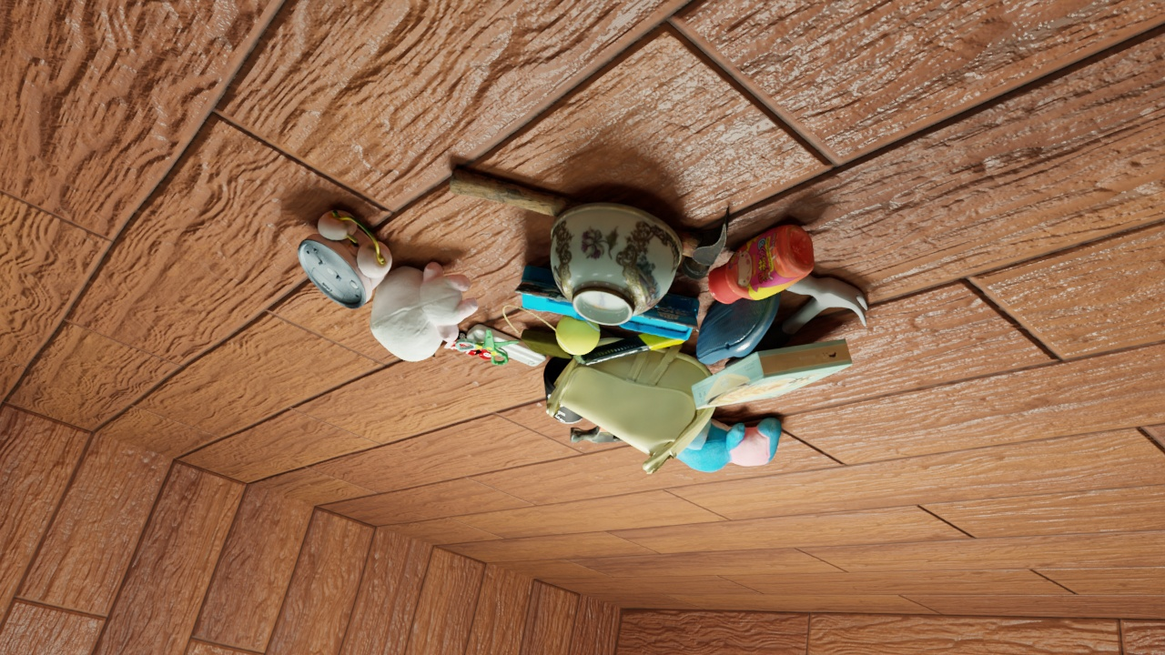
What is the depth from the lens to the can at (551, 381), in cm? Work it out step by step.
Edge pixels: (554, 357), (566, 424)
True size across the line of sight ~ 11.6 cm
Size in pixels = sqrt((566 - 554)**2 + (424 - 357)**2) = 68 px
Focal length ~ 840 px
Distance from the camera = focal length * true size / size in pixels = 840 * 11.6 / 68 = 143.3 cm
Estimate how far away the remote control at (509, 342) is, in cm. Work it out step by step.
Edge pixels: (470, 328), (543, 362)
True size across the line of sight ~ 13.3 cm
Size in pixels = sqrt((543 - 470)**2 + (362 - 328)**2) = 81 px
Distance from the camera = focal length * true size / size in pixels = 840 * 13.3 / 81 = 137.9 cm
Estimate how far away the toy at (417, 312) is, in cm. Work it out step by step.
Edge pixels: (371, 310), (477, 310)
True size across the line of sight ~ 15.2 cm
Size in pixels = 477 - 371 = 106 px
Distance from the camera = focal length * true size / size in pixels = 840 * 15.2 / 106 = 120.5 cm
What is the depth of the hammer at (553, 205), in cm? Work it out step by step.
Edge pixels: (450, 189), (726, 233)
True size across the line of sight ~ 32.9 cm
Size in pixels = sqrt((726 - 450)**2 + (233 - 189)**2) = 279 px
Distance from the camera = focal length * true size / size in pixels = 840 * 32.9 / 279 = 99.1 cm
